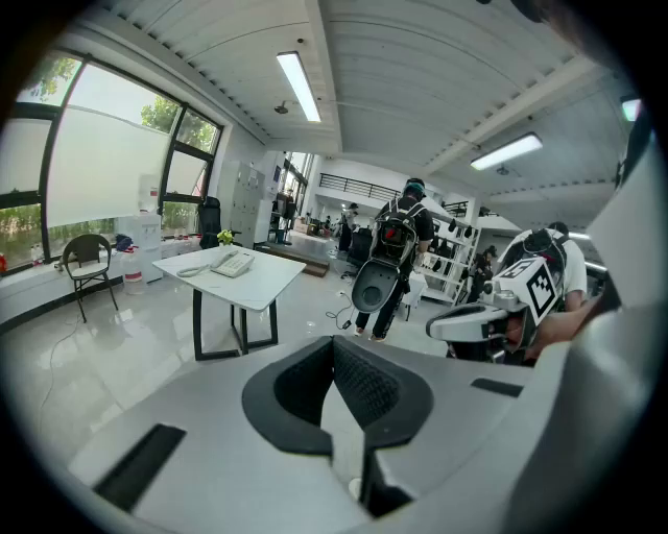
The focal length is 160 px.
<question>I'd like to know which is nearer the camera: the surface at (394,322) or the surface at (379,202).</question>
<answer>the surface at (394,322)</answer>
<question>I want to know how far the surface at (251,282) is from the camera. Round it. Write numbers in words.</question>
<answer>sixty-nine centimetres</answer>
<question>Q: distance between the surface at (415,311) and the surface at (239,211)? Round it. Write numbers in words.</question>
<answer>three hundred seventy-three centimetres</answer>
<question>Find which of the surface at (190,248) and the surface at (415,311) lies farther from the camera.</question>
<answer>the surface at (415,311)</answer>
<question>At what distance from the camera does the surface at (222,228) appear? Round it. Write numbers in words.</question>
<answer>two hundred forty-eight centimetres</answer>
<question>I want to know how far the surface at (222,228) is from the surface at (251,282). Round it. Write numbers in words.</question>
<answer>two hundred forty-nine centimetres</answer>
